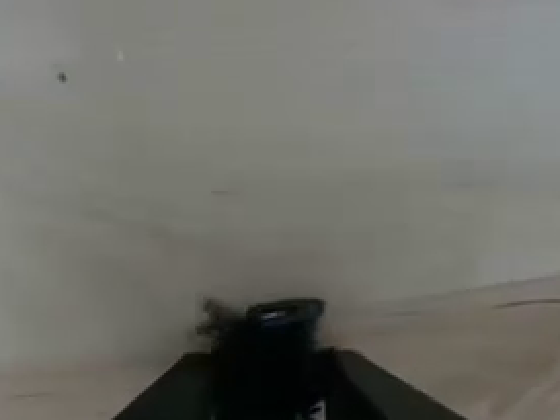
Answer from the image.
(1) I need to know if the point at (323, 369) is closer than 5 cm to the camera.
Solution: No
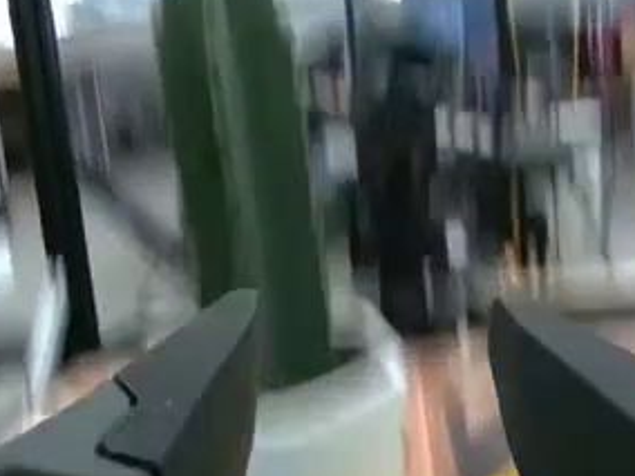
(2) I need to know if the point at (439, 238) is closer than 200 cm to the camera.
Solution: Yes
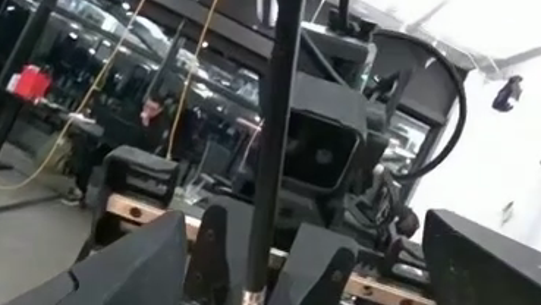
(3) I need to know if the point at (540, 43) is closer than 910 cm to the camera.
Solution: Yes
